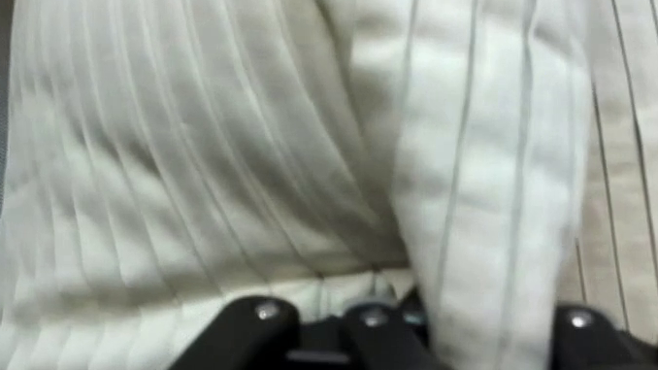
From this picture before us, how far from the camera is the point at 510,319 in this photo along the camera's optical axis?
12.3 cm

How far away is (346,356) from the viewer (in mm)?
114

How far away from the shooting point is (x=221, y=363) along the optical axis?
108 mm

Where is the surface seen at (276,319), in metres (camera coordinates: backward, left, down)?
(-0.120, 0.009, 0.023)

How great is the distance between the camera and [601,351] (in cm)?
11.6

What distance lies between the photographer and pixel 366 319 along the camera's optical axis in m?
0.122

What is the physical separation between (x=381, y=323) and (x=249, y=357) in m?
0.024

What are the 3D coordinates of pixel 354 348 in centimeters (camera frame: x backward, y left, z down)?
(-11.4, -0.4, 2.6)

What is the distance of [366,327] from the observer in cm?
12.0

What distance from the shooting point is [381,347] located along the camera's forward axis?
4.51 inches

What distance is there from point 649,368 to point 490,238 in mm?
33

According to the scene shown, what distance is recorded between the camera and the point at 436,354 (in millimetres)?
121

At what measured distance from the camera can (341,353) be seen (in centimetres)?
11.4

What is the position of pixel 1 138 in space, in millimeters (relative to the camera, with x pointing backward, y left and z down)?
(-344, 157, -22)
